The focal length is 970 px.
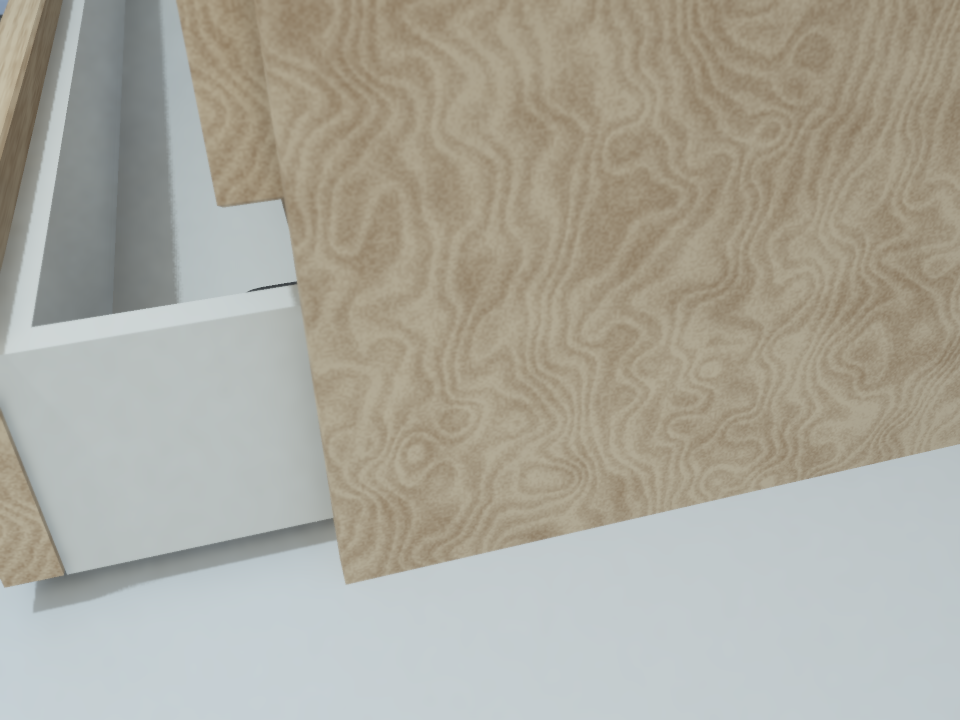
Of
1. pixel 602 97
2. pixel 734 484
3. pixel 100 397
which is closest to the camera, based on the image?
pixel 602 97

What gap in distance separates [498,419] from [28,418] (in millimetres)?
92

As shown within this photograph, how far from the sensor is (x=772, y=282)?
0.201 meters

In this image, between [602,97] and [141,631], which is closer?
[602,97]

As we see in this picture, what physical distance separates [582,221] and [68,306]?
4.86 inches

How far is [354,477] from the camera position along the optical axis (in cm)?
19.9

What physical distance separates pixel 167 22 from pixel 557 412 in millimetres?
417

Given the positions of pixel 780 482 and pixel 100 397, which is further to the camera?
pixel 780 482

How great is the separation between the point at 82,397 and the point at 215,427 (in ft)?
0.086

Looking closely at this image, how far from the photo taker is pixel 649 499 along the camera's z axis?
22.8 cm

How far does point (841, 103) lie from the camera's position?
0.180 metres

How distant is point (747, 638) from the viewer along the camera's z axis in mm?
202

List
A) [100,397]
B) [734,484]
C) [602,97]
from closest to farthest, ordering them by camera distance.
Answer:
[602,97] → [100,397] → [734,484]

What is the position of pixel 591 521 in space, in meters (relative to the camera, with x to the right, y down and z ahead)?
(0.026, 0.038, 0.227)

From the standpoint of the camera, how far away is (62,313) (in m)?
0.216

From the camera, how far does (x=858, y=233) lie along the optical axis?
0.655 ft

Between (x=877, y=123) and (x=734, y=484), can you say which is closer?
(x=877, y=123)

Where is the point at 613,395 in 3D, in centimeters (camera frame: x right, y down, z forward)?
(2.8, 0.8, 20.6)

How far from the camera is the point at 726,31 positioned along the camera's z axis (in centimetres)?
16.5

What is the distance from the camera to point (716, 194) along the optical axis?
0.184 metres

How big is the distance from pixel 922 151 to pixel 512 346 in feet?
0.295

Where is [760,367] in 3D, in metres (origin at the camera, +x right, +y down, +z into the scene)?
(0.062, 0.002, 0.214)

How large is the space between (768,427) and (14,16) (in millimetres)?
261
